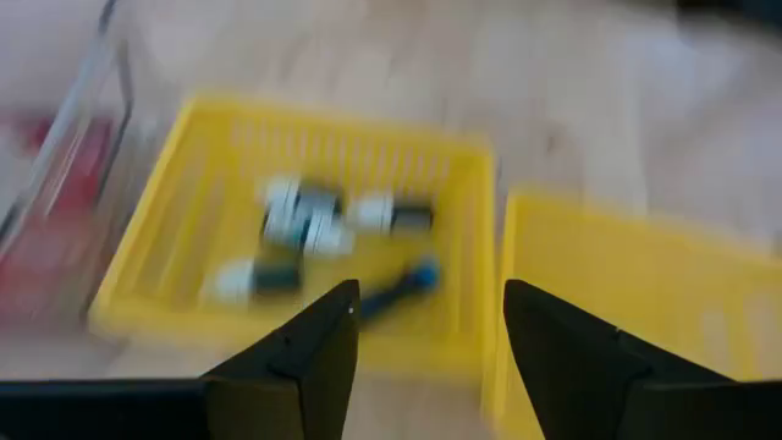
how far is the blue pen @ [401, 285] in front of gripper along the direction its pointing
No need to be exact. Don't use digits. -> nine centimetres
